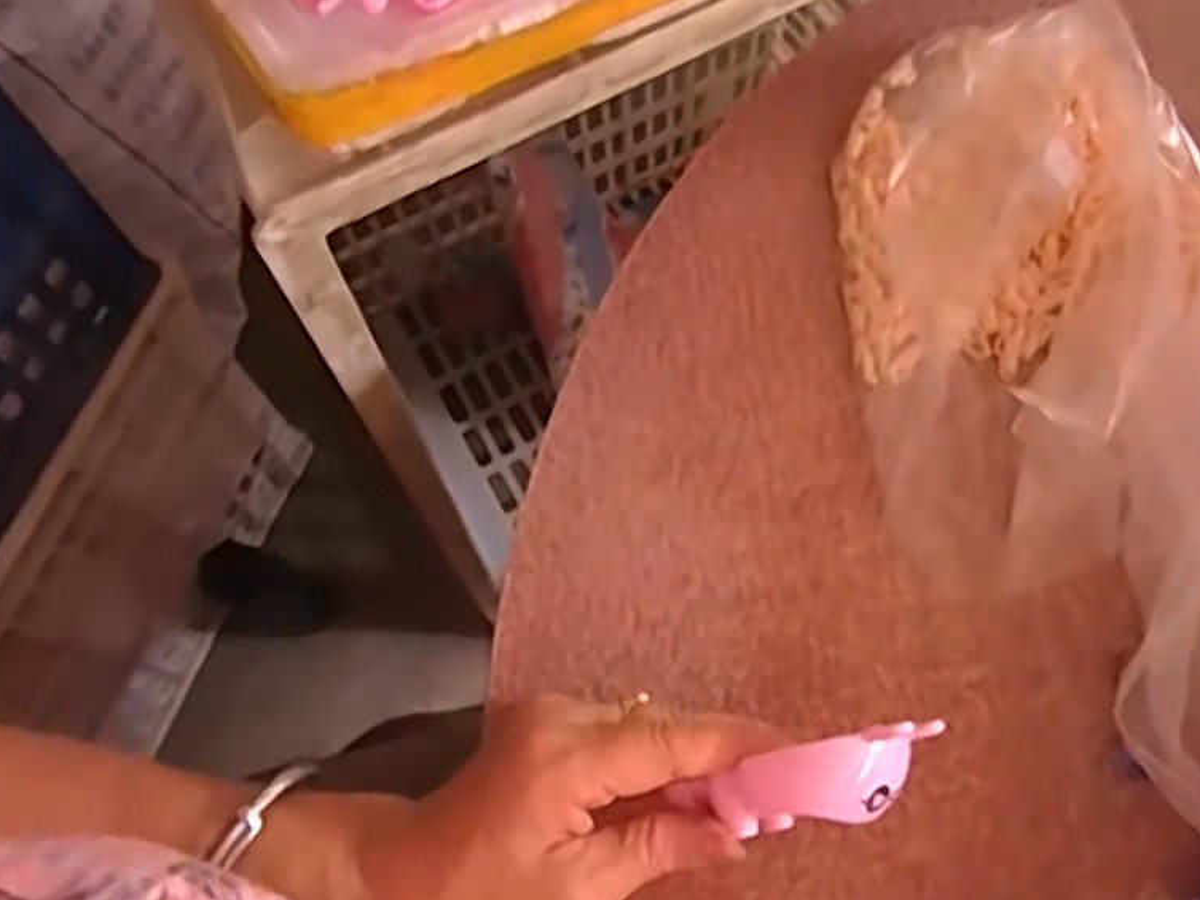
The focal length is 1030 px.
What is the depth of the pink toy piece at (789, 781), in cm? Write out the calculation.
Opposite edges: (666, 793), (945, 730)
Actual size ≈ 9.1 cm
Apparent size = √((945 − 666)² + (793 − 730)²) = 286 px
Depth = focal length × actual size / apparent size = 1030 × 9.1 / 286 = 32.8 cm
